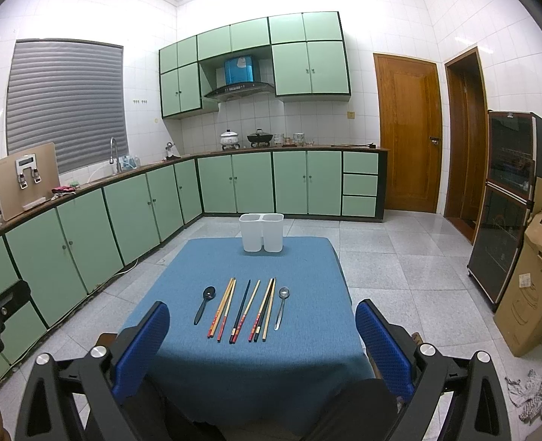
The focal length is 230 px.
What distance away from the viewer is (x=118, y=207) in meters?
1.55

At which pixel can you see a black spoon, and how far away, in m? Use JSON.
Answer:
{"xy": [204, 303], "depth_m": 0.557}

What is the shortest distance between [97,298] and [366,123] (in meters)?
3.22

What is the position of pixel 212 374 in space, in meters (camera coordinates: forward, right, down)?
(0.402, -0.124, 0.325)

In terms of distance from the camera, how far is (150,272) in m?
1.63

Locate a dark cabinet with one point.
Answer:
(503,205)

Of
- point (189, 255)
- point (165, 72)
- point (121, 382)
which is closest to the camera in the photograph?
point (121, 382)

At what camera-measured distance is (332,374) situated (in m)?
0.38

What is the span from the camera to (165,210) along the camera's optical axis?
212.0cm

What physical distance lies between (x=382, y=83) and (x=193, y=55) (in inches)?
91.39

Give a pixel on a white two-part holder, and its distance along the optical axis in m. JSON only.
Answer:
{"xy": [262, 232], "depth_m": 0.796}

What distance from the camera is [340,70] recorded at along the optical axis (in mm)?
1936

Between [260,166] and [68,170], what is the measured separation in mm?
1972

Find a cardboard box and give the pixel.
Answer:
(533,280)

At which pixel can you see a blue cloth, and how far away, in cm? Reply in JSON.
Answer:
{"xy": [300, 254], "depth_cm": 79.0}

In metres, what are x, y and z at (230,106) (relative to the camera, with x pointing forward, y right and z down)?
(2.814, -0.534, -1.536)

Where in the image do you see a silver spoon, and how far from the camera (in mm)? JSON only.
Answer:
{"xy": [282, 305], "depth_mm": 548}

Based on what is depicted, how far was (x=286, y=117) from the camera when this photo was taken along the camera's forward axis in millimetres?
2691

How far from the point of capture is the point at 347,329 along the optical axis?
456 millimetres

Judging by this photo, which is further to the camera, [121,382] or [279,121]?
[279,121]

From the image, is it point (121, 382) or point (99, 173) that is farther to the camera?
point (99, 173)

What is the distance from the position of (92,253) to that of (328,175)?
224.2 centimetres

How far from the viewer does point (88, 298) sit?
123.9 centimetres
